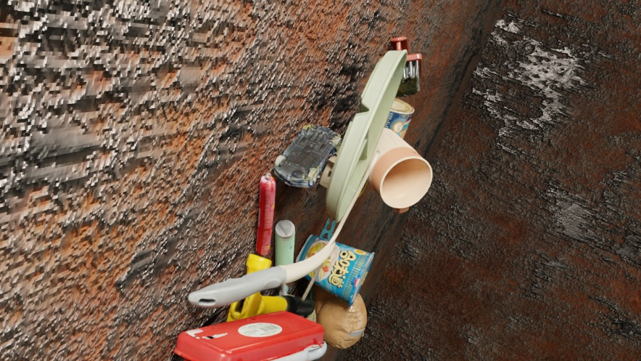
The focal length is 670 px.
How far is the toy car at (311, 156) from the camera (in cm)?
75.8
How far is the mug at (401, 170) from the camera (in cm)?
99.6
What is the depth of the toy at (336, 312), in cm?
123.8
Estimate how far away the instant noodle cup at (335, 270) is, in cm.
110.1
